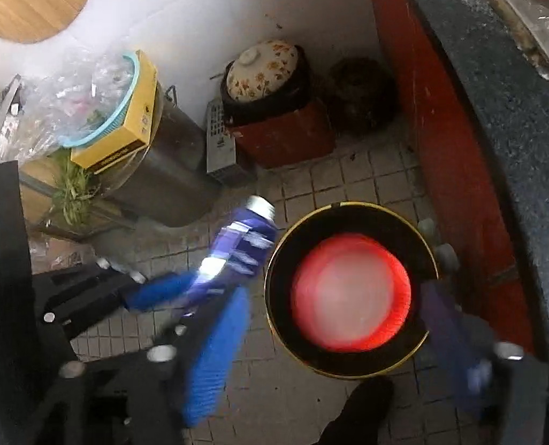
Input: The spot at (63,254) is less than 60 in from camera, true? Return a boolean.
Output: True
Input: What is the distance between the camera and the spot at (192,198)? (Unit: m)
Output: Roughly 1.103 m.
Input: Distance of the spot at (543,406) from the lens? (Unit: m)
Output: 0.047 m or so.
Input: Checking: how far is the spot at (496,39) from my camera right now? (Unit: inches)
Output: Estimated at 6.5 in.
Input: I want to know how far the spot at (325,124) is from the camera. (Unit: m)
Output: The depth is 0.971 m.
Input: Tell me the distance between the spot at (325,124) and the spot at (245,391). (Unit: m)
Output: 0.880 m
